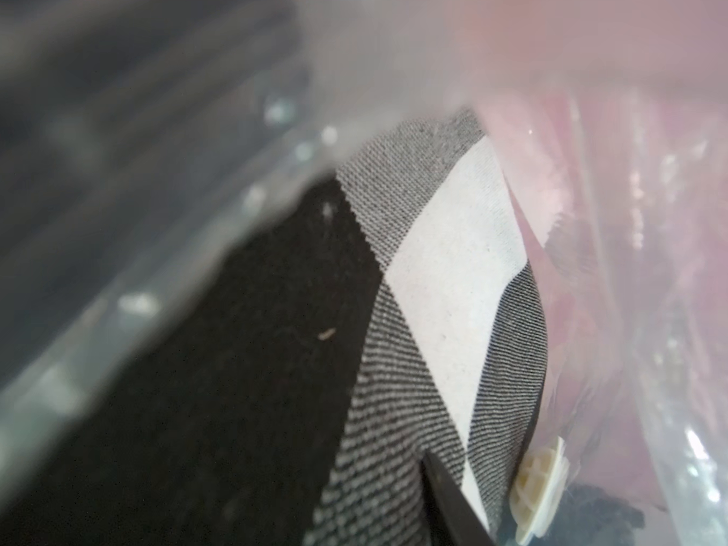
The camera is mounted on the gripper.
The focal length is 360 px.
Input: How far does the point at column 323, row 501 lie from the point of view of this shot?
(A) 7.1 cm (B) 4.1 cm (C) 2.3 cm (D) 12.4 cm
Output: (A)
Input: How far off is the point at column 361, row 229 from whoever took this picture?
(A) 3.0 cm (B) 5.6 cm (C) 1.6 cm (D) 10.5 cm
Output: (D)
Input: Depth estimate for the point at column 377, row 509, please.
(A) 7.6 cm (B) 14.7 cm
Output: (A)
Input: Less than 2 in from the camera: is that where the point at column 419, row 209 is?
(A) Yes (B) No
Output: (B)
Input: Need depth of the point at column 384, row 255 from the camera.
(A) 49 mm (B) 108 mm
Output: (B)
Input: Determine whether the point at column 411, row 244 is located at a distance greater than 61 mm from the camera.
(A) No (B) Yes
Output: (B)
